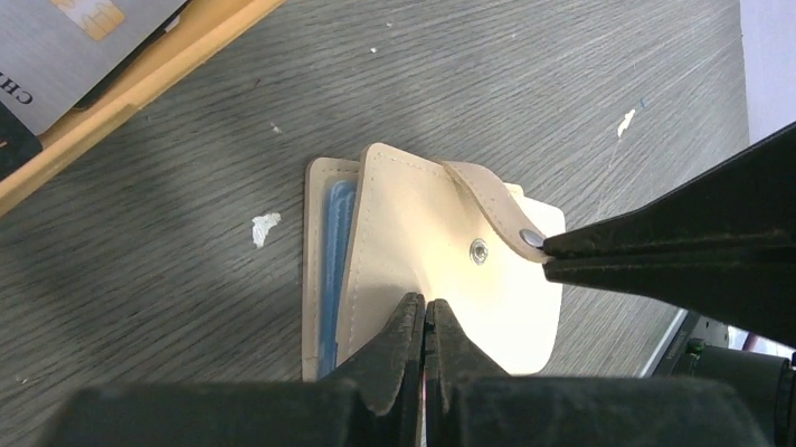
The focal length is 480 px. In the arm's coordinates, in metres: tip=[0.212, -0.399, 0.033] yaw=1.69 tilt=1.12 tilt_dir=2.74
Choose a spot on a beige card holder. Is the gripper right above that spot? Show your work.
Beige card holder: at (448, 228)
Where the gripper would land: (422, 306)
Offset right in the image: about 0.010 m
Offset up in the image: about 0.025 m
Image right, in the arm's axes = (cos(yaw), sin(yaw)) = (cos(1.69), sin(1.69)) = (-0.119, 0.993)
Image up, in the arm's axes = (-sin(yaw), cos(yaw)) = (-0.993, -0.119)
Move = offset right * image right + offset up * image up = 0.010 * (-0.119, 0.993) + 0.025 * (-0.993, -0.119) = (-0.026, 0.007) m
Goal = tip + move = (0.212, -0.399) + (-0.026, 0.007) = (0.186, -0.392) m
Length of the move = sqrt((-0.026)^2 + 0.007^2) = 0.027 m
Lined up (within 0.02 m)? 0.027 >= 0.02, so no
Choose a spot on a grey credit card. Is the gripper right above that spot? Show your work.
Grey credit card: at (49, 30)
Where the gripper would land: (422, 306)
Offset right in the image: about -0.092 m
Offset up in the image: about 0.058 m
Image right, in the arm's axes = (cos(yaw), sin(yaw)) = (cos(1.69), sin(1.69)) = (-0.119, 0.993)
Image up, in the arm's axes = (-sin(yaw), cos(yaw)) = (-0.993, -0.119)
Move = offset right * image right + offset up * image up = -0.092 * (-0.119, 0.993) + 0.058 * (-0.993, -0.119) = (-0.047, -0.098) m
Goal = tip + move = (0.212, -0.399) + (-0.047, -0.098) = (0.165, -0.497) m
Length of the move = sqrt((-0.047)^2 + (-0.098)^2) = 0.109 m
Lined up (within 0.02 m)? 0.109 >= 0.02, so no
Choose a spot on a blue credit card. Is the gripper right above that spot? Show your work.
Blue credit card: at (340, 201)
Where the gripper would land: (422, 306)
Offset right in the image: about -0.022 m
Offset up in the image: about 0.032 m
Image right, in the arm's axes = (cos(yaw), sin(yaw)) = (cos(1.69), sin(1.69)) = (-0.119, 0.993)
Image up, in the arm's axes = (-sin(yaw), cos(yaw)) = (-0.993, -0.119)
Move = offset right * image right + offset up * image up = -0.022 * (-0.119, 0.993) + 0.032 * (-0.993, -0.119) = (-0.029, -0.026) m
Goal = tip + move = (0.212, -0.399) + (-0.029, -0.026) = (0.183, -0.425) m
Length of the move = sqrt((-0.029)^2 + (-0.026)^2) = 0.039 m
Lined up (within 0.02 m)? 0.039 >= 0.02, so no
